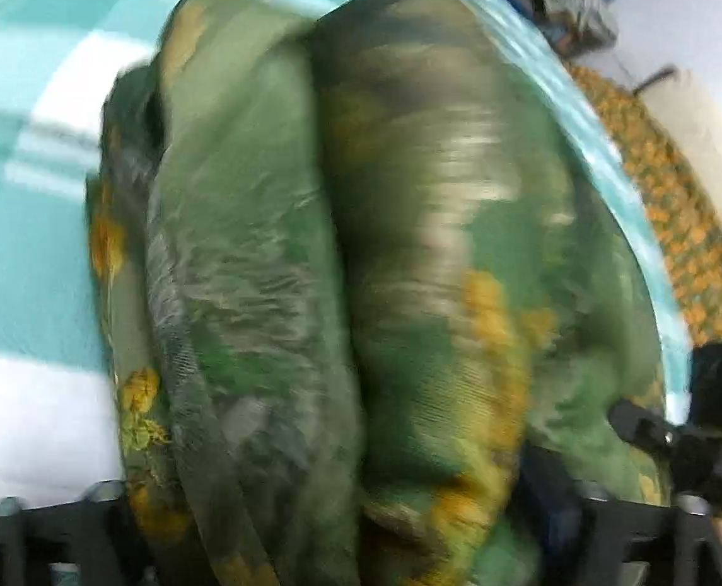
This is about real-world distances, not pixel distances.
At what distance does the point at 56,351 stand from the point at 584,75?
5.146ft

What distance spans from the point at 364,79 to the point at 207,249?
0.051m

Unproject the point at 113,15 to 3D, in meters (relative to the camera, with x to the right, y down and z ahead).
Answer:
(-0.169, -0.197, 0.177)

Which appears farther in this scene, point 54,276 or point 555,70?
point 555,70

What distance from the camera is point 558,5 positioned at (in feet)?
4.659

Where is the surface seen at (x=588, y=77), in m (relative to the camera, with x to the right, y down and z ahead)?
(0.834, -0.790, 1.081)

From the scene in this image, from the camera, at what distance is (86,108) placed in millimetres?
145

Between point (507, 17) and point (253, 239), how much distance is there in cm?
91.8

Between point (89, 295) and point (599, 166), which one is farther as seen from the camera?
point (599, 166)

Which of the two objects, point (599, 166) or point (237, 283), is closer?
point (237, 283)

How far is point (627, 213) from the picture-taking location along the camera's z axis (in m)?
0.548

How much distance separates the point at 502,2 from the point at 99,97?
105.6cm

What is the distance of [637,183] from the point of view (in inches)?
32.11

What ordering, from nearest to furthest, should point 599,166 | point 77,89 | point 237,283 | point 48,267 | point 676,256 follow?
point 237,283 → point 48,267 → point 77,89 → point 599,166 → point 676,256

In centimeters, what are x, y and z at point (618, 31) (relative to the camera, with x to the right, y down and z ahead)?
(144.0, -145.9, 142.6)

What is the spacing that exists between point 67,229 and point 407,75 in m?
0.131

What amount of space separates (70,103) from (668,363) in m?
0.713

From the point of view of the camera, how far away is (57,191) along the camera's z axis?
0.120m

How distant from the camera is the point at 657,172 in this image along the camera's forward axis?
88.0 centimetres

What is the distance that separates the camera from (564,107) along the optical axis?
53.9 centimetres

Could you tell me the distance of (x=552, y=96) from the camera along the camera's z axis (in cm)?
51.2

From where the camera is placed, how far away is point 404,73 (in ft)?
0.248

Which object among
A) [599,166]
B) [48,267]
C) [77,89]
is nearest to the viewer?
[48,267]
